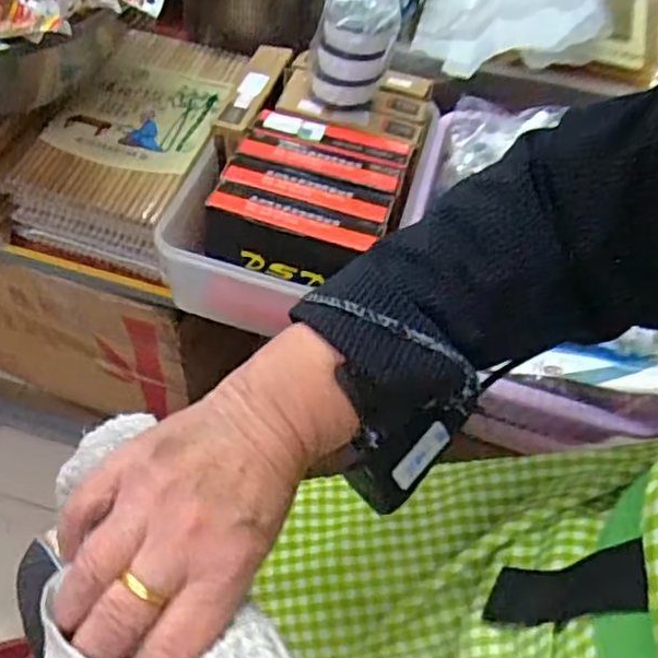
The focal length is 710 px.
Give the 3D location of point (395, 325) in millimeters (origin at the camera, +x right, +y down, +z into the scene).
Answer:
(30, -2, 329)

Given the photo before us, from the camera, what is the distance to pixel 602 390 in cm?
48.7

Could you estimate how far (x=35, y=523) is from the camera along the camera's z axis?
3.030 ft

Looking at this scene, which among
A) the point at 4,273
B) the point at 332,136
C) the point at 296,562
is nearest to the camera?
the point at 296,562

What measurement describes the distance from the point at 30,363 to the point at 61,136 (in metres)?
0.464

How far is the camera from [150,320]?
77.2 cm

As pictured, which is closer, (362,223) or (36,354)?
(362,223)

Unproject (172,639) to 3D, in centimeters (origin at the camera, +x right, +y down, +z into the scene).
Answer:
(-5.9, 11.6, 26.7)

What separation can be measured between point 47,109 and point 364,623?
474 millimetres

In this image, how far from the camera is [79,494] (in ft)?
0.960

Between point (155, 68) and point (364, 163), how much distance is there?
25.0cm

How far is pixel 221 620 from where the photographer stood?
0.273m

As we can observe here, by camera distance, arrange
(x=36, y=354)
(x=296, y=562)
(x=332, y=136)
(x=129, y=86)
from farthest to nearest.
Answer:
(x=36, y=354) → (x=129, y=86) → (x=332, y=136) → (x=296, y=562)

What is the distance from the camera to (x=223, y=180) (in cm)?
52.9

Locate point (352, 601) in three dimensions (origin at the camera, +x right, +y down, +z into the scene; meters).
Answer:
(0.013, 0.158, 0.419)

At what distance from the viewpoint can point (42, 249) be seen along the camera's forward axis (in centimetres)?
61.2

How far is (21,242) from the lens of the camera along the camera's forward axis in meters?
0.609

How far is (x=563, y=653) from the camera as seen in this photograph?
0.311 m

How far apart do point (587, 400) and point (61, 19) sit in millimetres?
436

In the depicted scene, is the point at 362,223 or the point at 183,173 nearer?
the point at 362,223

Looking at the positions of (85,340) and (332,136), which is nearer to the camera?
(332,136)

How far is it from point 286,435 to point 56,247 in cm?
38.1

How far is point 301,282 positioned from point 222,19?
1.118 ft
